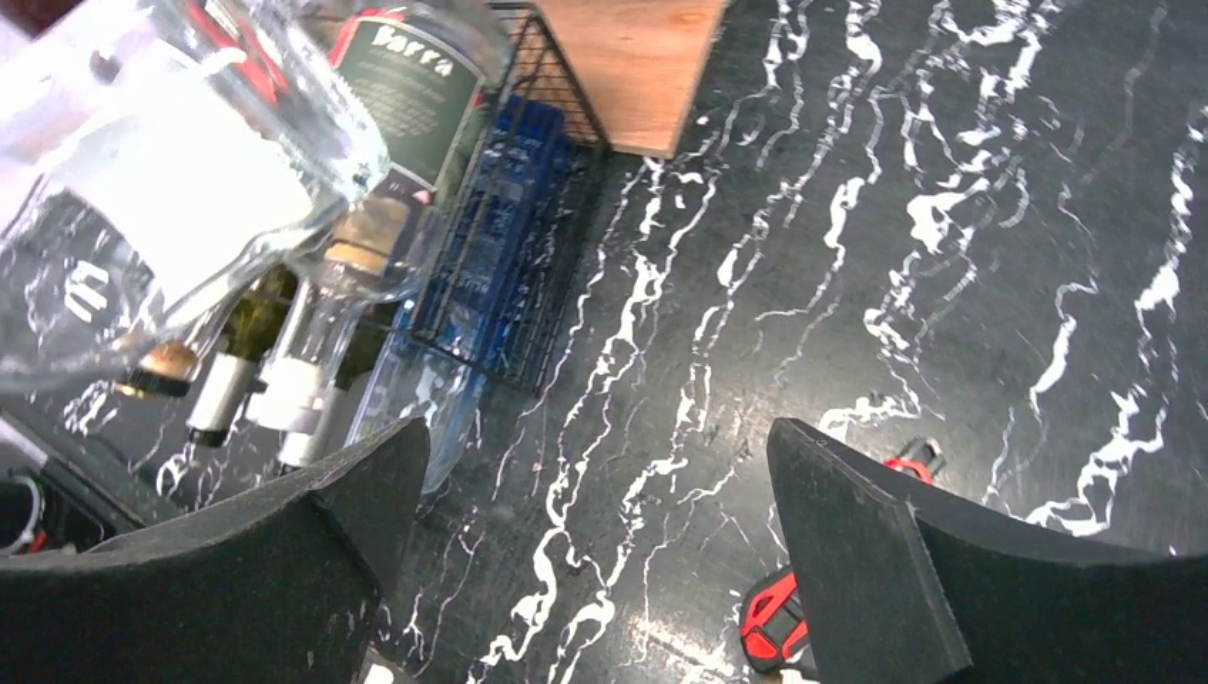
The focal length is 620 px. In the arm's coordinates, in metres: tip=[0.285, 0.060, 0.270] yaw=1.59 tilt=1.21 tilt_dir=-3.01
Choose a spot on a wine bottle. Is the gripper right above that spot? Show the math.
Wine bottle: at (258, 317)
Spot straight below the gripper: (724, 503)
Error right in the image ≈ -0.326 m
Error up in the image ≈ 0.142 m
Image right, in the arm's axes = (cos(yaw), sin(yaw)) = (cos(1.59), sin(1.59)) = (-0.019, 1.000)
Image up, in the arm's axes = (-sin(yaw), cos(yaw)) = (-1.000, -0.019)
Move = error right × image right + error up × image up = -0.326 × (-0.019, 1.000) + 0.142 × (-1.000, -0.019) = (-0.136, -0.329) m
New position = tip + move = (0.285, 0.060) + (-0.136, -0.329) = (0.149, -0.269) m
Distance to move = √((-0.136)² + (-0.329)²) = 0.356 m
Lined up (within 0.02 m)? 0.356 ≥ 0.02, so no
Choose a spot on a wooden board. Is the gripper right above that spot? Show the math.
Wooden board: at (636, 43)
Spot straight below the gripper: (724, 503)
Error right in the image ≈ -0.039 m
Error up in the image ≈ 0.351 m
Image right, in the arm's axes = (cos(yaw), sin(yaw)) = (cos(1.59), sin(1.59)) = (-0.019, 1.000)
Image up, in the arm's axes = (-sin(yaw), cos(yaw)) = (-1.000, -0.019)
Move = error right × image right + error up × image up = -0.039 × (-0.019, 1.000) + 0.351 × (-1.000, -0.019) = (-0.350, -0.046) m
New position = tip + move = (0.285, 0.060) + (-0.350, -0.046) = (-0.065, 0.014) m
Distance to move = √((-0.350)² + (-0.046)²) = 0.353 m
Lined up (within 0.02 m)? 0.353 ≥ 0.02, so no
